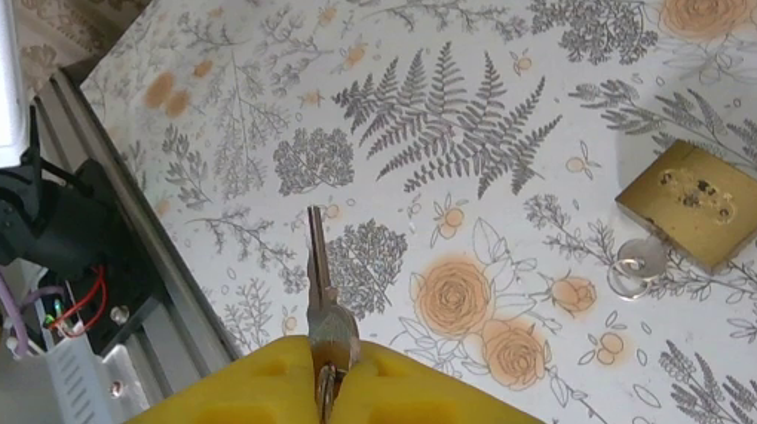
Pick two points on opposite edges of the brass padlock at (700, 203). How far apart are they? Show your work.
Real size ≈ 4.0 cm
Opposite edges: (671, 244), (728, 164)
Apparent size = √((728 − 671)² + (244 − 164)²) = 98 px
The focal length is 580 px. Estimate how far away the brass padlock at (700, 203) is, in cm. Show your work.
Distance = focal length × real size ÷ apparent size = 580 × 4.0 ÷ 98 = 23.7 cm
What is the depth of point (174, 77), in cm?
54.5
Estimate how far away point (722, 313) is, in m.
0.228
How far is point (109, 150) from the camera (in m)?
0.552
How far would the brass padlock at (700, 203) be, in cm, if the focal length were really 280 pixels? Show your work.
Distance = focal length × real size ÷ apparent size = 280 × 4.0 ÷ 98 = 11.4 cm
